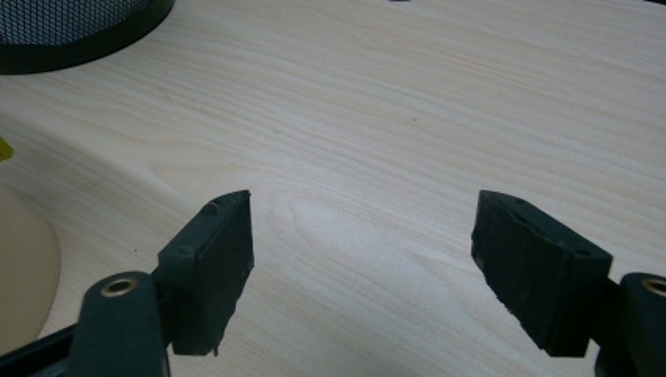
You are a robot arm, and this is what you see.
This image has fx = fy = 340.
Pick the nearer of the spot at pixel (198,46) and the spot at pixel (559,258).
a. the spot at pixel (559,258)
b. the spot at pixel (198,46)
a. the spot at pixel (559,258)

How long would a straight line from the spot at pixel (509,102) to the spot at pixel (286,137) be?
a. 16 centimeters
b. 31 centimeters
a. 16 centimeters

The spot at pixel (93,36): more than 20 centimeters from the lens or not?
a. No
b. Yes
b. Yes

Is the spot at pixel (187,274) less than 3 centimeters out from the lens?
a. Yes
b. No
b. No

